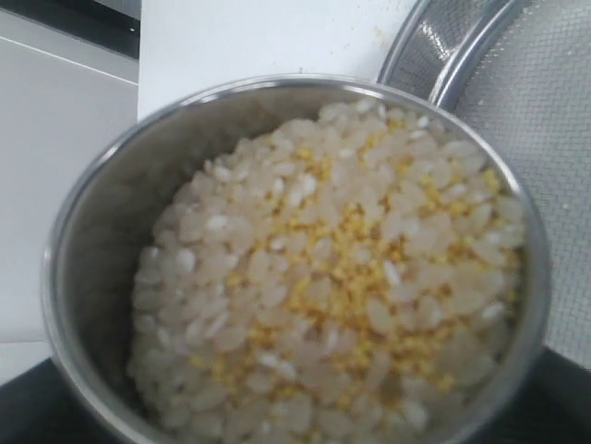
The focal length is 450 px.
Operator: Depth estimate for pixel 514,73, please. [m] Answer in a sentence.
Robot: From the lens, pixel 514,73 is about 0.210 metres away.
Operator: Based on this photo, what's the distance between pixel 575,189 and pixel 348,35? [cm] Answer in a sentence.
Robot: The Euclidean distance from pixel 575,189 to pixel 348,35 measures 18.0 centimetres.
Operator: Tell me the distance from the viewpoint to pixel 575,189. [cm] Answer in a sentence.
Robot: Pixel 575,189 sits 18.0 centimetres from the camera.
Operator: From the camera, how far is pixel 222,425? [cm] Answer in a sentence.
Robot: Pixel 222,425 appears at a camera distance of 6.3 centimetres.
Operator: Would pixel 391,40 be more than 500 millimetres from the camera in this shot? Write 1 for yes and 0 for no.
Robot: 0
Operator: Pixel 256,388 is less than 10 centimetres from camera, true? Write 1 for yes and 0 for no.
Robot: 1
